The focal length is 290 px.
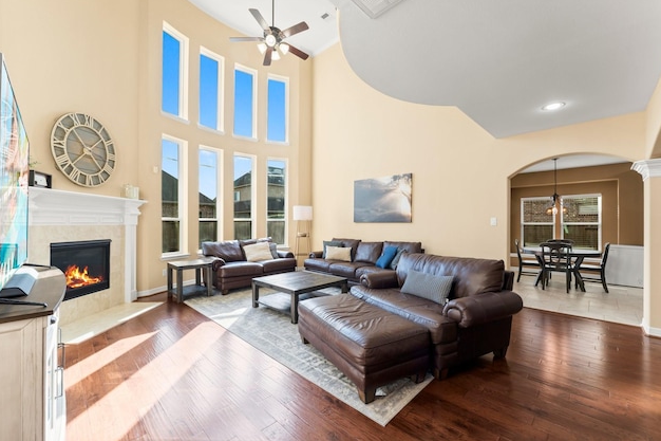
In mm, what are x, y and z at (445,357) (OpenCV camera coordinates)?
(889, 1067, 2292)

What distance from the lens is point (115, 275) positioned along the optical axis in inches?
168

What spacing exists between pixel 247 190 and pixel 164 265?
2440 millimetres

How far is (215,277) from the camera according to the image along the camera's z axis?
5025mm

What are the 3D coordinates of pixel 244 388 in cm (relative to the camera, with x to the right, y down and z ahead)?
(-64, 125, 220)

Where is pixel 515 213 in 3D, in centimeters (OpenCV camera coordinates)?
(531, -21, 844)

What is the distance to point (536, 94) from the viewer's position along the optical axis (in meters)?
2.86

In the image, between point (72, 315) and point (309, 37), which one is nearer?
point (72, 315)

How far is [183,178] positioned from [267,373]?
4.43 m

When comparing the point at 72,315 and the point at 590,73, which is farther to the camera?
the point at 72,315

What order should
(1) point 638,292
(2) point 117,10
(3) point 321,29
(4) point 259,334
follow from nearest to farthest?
(4) point 259,334
(2) point 117,10
(1) point 638,292
(3) point 321,29

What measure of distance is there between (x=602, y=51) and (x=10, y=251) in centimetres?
378

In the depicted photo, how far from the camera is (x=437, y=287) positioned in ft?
9.62

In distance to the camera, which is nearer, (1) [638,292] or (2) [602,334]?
(2) [602,334]

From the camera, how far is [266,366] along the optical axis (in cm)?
253

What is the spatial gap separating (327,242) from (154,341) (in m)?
3.90

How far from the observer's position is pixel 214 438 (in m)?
1.70

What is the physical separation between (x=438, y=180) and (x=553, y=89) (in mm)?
2519

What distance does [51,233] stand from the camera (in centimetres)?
341

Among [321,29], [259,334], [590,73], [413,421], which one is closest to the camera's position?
[413,421]

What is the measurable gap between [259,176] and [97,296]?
387 centimetres

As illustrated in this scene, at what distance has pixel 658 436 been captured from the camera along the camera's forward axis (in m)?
1.72

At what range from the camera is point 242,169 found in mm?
6760
